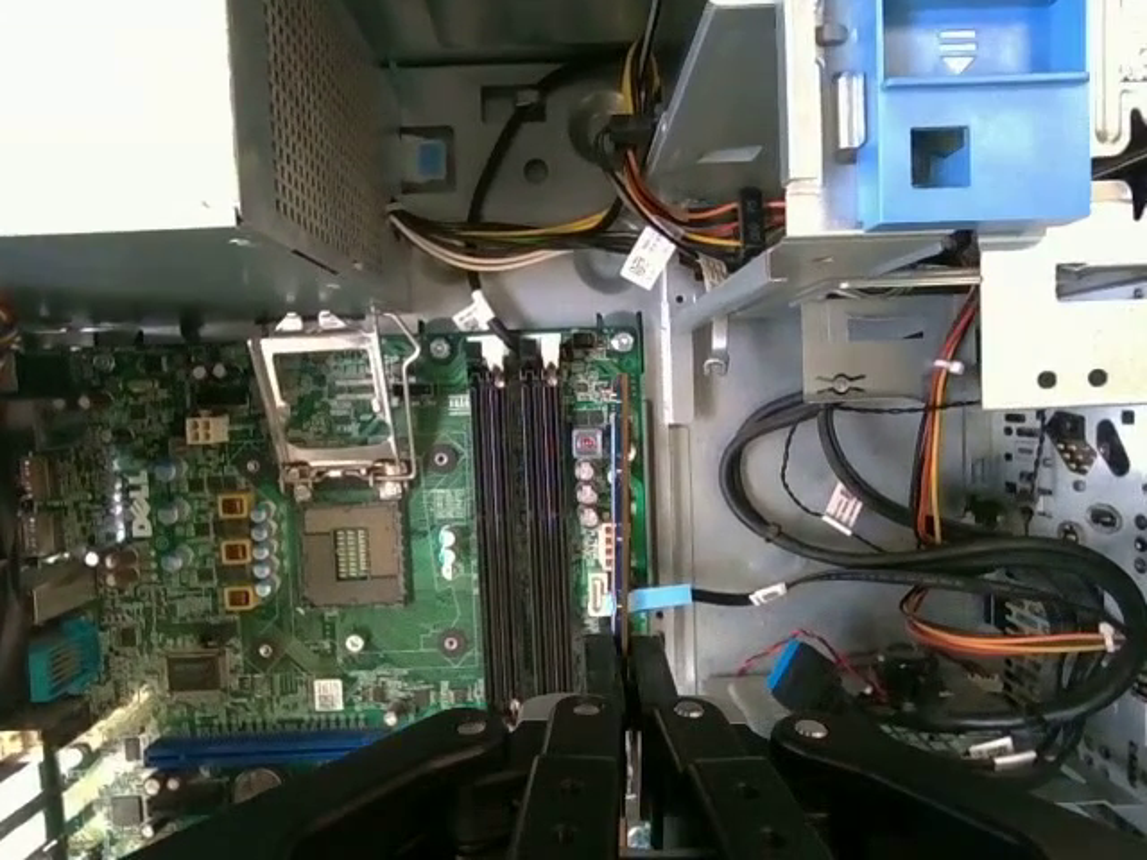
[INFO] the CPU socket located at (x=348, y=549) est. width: 39 mm
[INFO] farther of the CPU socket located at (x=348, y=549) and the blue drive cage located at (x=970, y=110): the CPU socket
